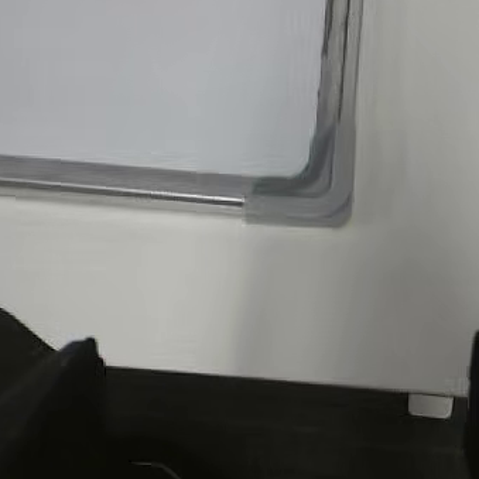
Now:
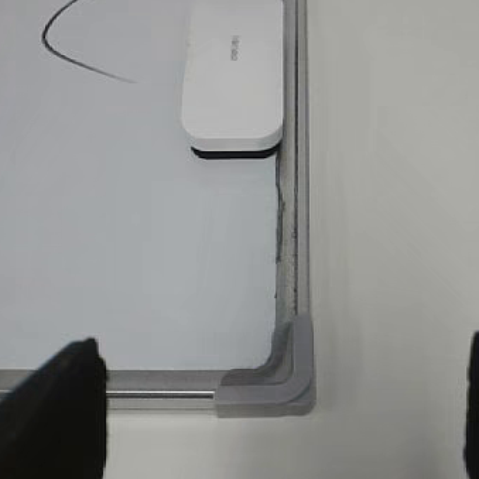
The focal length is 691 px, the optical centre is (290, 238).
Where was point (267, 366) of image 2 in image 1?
[303, 177]
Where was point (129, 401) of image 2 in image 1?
[152, 201]
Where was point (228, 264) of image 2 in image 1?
[264, 54]
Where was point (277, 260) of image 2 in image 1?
[323, 54]
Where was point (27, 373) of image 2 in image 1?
[44, 161]
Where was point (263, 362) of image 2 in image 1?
[299, 171]
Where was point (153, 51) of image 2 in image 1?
out of view
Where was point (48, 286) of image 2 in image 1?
[63, 63]
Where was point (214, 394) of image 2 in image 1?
[243, 203]
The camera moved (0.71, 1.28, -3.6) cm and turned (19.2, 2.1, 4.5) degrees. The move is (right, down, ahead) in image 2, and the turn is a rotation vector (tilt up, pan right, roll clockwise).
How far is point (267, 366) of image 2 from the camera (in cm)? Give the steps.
Match in image 1: (303, 177)
Lens distortion: small
With the camera's turn undone = (303, 177) rotated by (-19.2, -2.1, -4.5) degrees = (282, 412)
Disparity in y = 412 - 366 = 46 px
Pixels from centre = 412 - 238 = 174 px
Depth = (focal length * move down - pixels from centre * move ahead) / disparity = (691 * 1.28 - 174 * (-3.6)) / 46 = (884.48 - (-626.4)) / 46 = 1510.88 / 46 = 32.8 cm
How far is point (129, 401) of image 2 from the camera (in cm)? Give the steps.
Match in image 1: (152, 201)
Lens distortion: small
With the camera's turn undone = (152, 201) rotated by (-19.2, -2.1, -4.5) degrees = (126, 451)
Disparity in y = 451 - 401 = 50 px
Pixels from centre = 451 - 238 = 213 px
Depth = (focal length * move down - pixels from centre * move ahead) / disparity = (691 * 1.28 - 213 * (-3.6)) / 50 = (884.48 - (-766.8)) / 50 = 1651.28 / 50 = 33.0 cm
